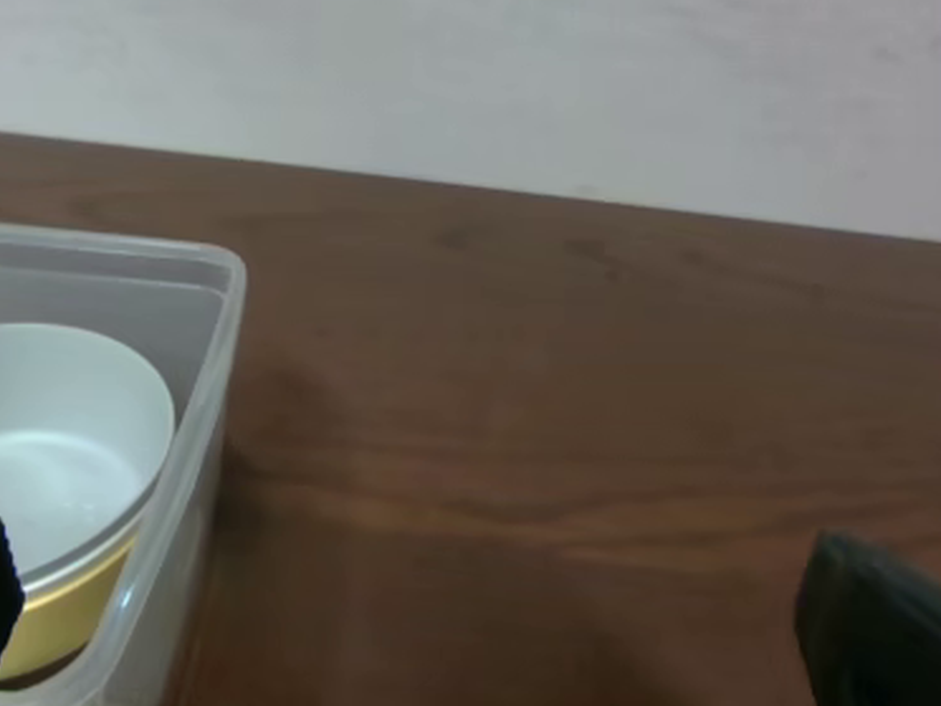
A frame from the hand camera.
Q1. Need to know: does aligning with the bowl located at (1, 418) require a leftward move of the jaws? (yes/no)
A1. yes

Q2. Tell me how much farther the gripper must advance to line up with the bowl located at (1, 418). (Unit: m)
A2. about 0.185 metres

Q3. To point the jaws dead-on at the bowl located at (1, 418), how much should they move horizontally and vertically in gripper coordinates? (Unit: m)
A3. left by 0.148 metres, down by 0.099 metres

